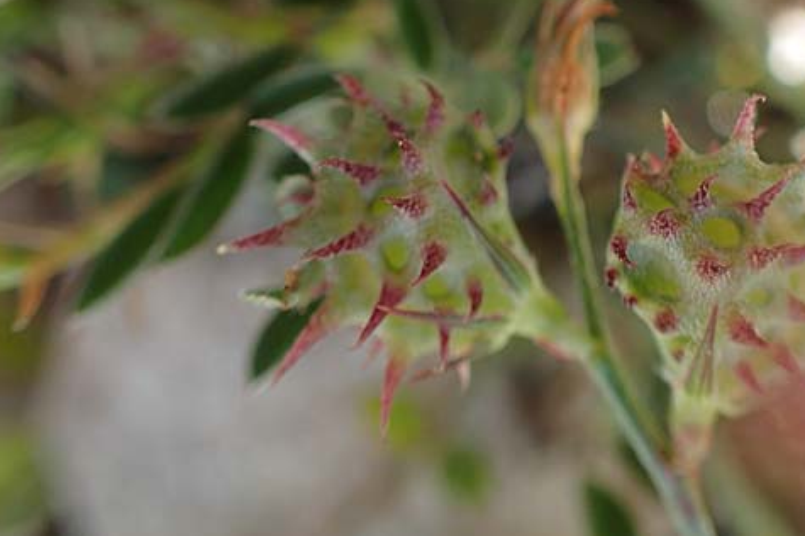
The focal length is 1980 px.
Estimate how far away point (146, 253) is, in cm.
8.9
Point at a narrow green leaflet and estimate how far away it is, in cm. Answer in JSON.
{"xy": [224, 85], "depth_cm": 9.5}
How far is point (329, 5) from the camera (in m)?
0.105
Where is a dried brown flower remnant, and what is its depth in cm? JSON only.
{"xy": [566, 75], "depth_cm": 7.7}
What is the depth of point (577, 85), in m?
0.077
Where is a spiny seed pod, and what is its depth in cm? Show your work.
Position in the image: (738, 270)
Edge pixels: (697, 463), (758, 97)
Size in pixels = √((758 − 697)² + (463 − 97)²) = 371 px
Physical size ≈ 1.2 cm
Depth = focal length × physical size / size in pixels = 1980 × 1.2 / 371 = 6.4 cm
